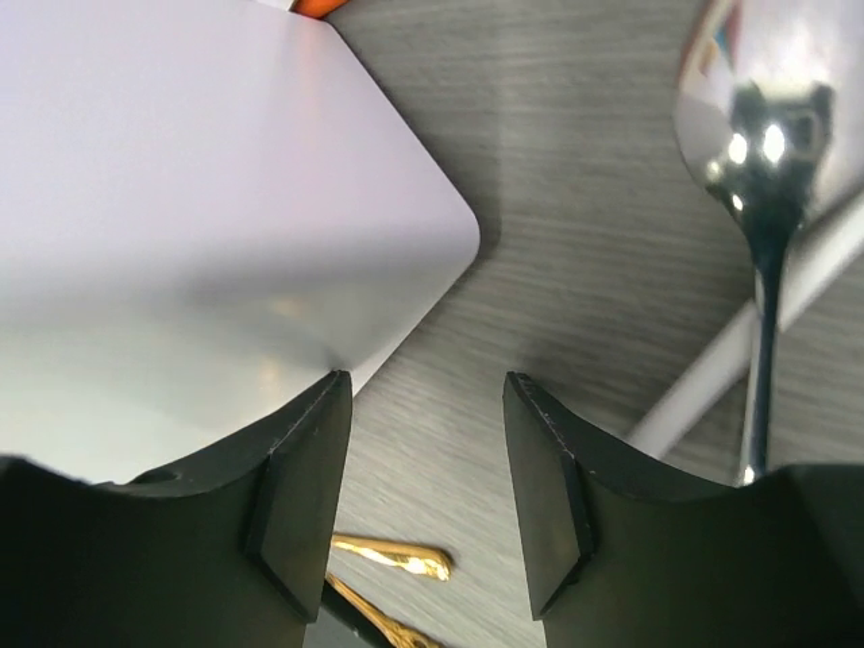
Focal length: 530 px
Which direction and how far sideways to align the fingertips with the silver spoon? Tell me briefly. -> From here, 6.3 centimetres to the right.
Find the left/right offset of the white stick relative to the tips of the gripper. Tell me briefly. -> Roughly 7.7 centimetres to the right for the white stick.
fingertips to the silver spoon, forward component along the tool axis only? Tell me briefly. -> 0.9 centimetres more.
